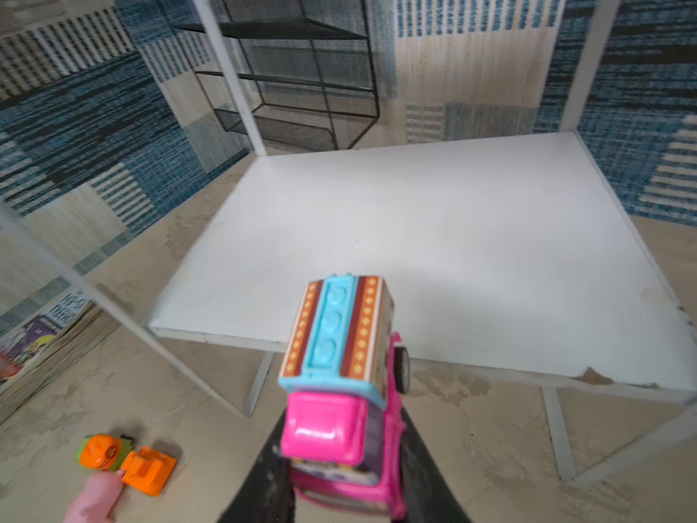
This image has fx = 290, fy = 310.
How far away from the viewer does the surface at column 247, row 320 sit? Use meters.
0.175
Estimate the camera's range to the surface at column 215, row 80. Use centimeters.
67.2
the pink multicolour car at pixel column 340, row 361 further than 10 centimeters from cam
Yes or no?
no
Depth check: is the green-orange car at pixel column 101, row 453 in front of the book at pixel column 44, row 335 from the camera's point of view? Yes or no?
yes
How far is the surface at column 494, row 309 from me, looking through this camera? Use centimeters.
14.9
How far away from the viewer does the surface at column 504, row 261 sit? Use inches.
6.6
